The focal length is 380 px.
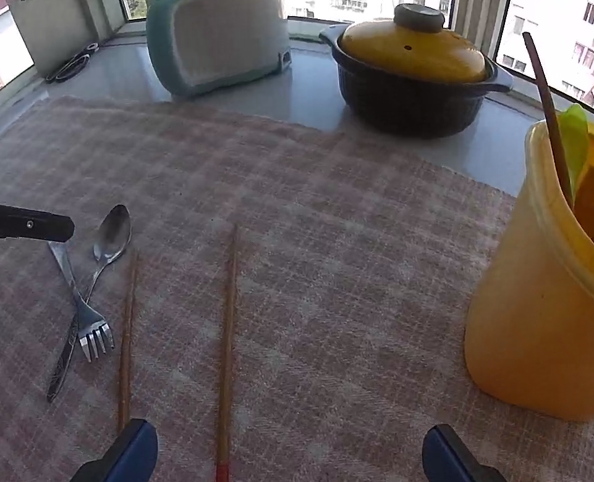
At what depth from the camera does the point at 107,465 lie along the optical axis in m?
0.073

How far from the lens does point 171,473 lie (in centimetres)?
17.8

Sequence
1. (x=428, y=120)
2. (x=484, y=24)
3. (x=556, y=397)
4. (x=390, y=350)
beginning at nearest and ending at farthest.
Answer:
1. (x=556, y=397)
2. (x=390, y=350)
3. (x=428, y=120)
4. (x=484, y=24)

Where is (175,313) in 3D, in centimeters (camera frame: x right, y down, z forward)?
(-8.3, 4.8, 24.6)

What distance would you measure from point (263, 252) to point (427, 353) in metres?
0.134

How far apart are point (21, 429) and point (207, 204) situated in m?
0.230

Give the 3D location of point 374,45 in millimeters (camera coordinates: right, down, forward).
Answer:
(70, -185, 315)

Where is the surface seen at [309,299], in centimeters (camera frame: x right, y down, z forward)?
(0.8, 3.9, 24.8)

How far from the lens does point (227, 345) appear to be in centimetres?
22.7

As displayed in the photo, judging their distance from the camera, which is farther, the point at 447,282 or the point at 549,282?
the point at 447,282

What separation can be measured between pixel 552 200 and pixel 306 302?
0.169 meters

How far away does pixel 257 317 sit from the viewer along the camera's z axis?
24.1 cm

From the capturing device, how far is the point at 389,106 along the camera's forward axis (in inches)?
13.19

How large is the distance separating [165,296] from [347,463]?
0.541ft

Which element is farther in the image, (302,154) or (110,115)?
(110,115)

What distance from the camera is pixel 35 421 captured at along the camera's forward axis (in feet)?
0.643

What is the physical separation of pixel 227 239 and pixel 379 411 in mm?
165

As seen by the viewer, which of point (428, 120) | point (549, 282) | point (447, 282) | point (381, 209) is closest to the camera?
point (549, 282)

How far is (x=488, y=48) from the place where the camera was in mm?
408

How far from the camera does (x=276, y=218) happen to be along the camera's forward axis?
0.295 meters

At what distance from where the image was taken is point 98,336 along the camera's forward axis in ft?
0.770

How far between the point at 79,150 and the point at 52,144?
6.5 cm
